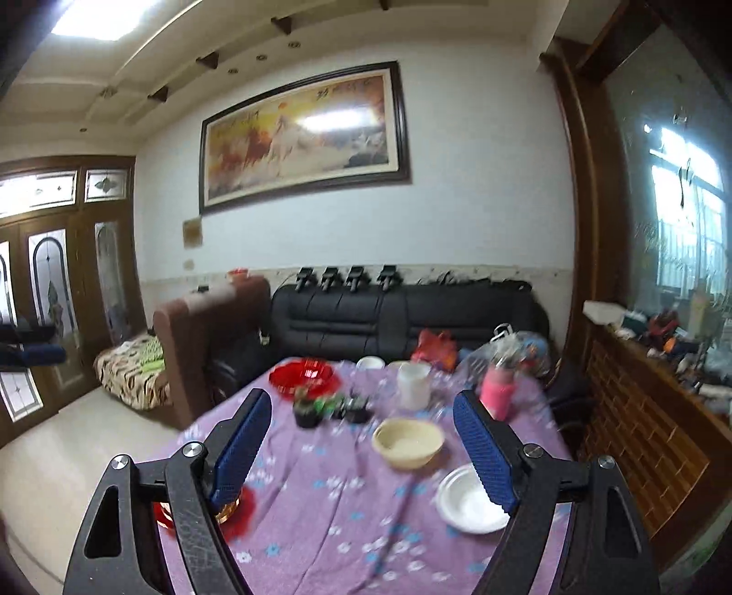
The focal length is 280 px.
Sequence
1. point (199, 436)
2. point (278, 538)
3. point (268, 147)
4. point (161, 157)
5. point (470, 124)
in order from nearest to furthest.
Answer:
point (278, 538), point (199, 436), point (470, 124), point (268, 147), point (161, 157)

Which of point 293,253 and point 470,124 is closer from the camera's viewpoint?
point 470,124

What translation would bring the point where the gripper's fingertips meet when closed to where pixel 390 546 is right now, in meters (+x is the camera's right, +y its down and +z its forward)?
(0.044, 0.326, 0.202)

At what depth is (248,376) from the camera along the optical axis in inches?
61.50

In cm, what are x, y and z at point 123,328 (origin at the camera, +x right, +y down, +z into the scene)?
(-285.4, 14.6, 247.5)

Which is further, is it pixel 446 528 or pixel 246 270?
pixel 246 270

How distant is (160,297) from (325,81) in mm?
2820

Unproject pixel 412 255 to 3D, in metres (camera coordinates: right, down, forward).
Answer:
(0.340, -0.405, 1.835)

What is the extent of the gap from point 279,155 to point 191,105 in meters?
1.422

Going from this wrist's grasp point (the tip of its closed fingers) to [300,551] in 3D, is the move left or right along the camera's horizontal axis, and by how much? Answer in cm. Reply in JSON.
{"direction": "left", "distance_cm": 9.8}

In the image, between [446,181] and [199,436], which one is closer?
[199,436]

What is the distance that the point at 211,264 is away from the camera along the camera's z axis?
2.341 meters

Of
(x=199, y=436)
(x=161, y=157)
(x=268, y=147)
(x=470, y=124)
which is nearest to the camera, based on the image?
(x=199, y=436)

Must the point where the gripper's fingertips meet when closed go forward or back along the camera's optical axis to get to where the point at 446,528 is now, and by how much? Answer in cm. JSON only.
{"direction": "forward", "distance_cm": 22.3}

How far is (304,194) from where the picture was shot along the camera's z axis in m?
1.915

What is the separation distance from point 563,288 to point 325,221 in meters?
1.763

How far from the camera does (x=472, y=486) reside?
0.415 m

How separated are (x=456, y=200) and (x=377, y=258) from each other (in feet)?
2.203

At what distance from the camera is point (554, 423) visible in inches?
21.64

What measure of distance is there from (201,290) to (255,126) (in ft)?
4.812

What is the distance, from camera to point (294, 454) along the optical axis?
0.554 metres

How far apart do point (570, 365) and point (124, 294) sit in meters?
4.184

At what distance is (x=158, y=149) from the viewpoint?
2161mm

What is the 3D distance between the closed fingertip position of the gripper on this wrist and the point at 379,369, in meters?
0.798

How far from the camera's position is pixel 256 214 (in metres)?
2.067

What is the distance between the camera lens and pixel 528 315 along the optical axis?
147.4 centimetres

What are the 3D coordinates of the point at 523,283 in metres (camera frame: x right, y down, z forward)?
(1.039, -0.209, 1.584)
